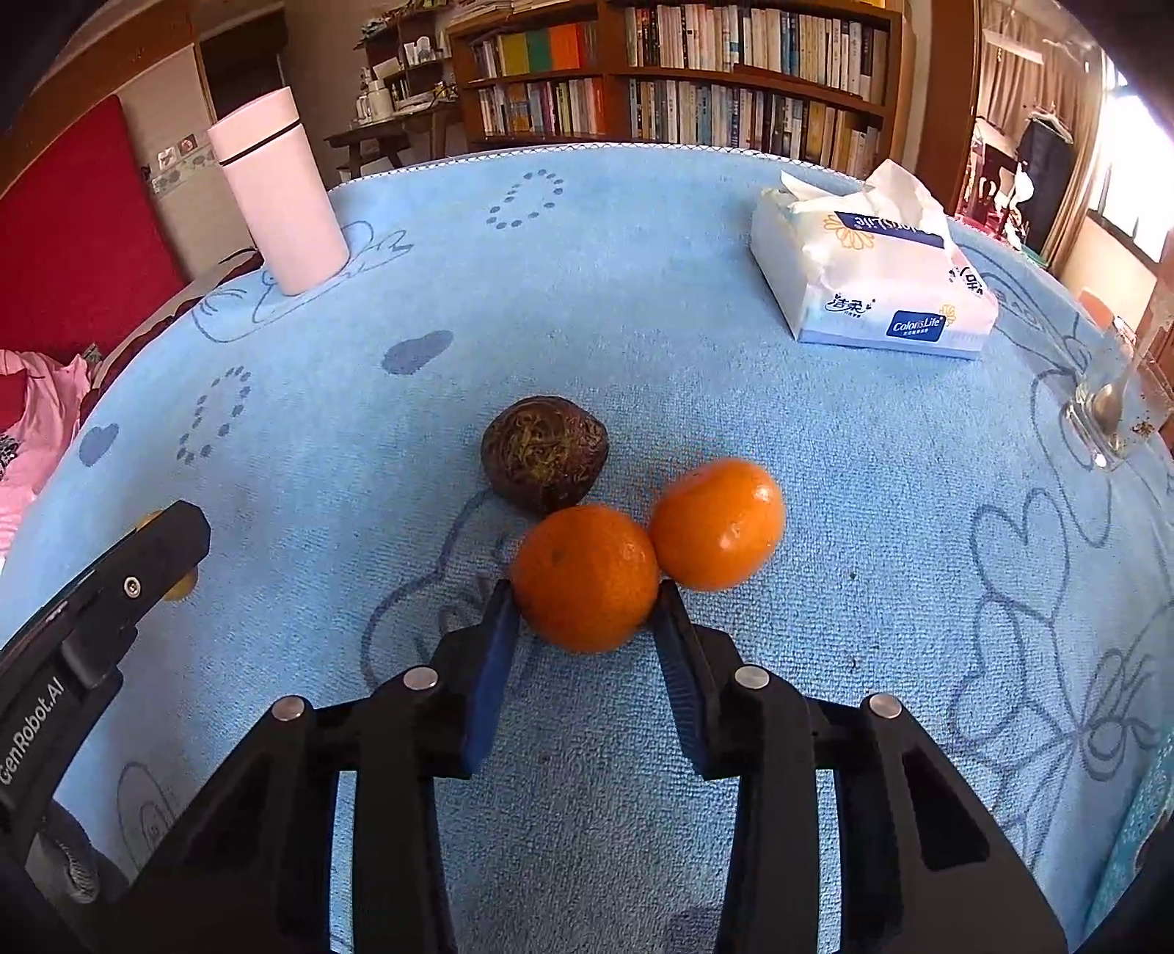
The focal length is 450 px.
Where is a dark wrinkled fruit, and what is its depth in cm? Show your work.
Pixel: (545, 452)
Edge pixels: (509, 503), (575, 403)
Size in the image = sqrt((575 - 509)^2 + (503 - 403)^2) = 120 px
Actual size: about 3.8 cm
Distance from the camera = focal length * actual size / size in the image = 450 * 3.8 / 120 = 14.2 cm
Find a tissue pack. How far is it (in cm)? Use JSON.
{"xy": [870, 272], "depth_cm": 15.3}
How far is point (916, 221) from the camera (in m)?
0.159
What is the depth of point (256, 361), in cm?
20.4
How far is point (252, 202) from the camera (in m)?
0.199
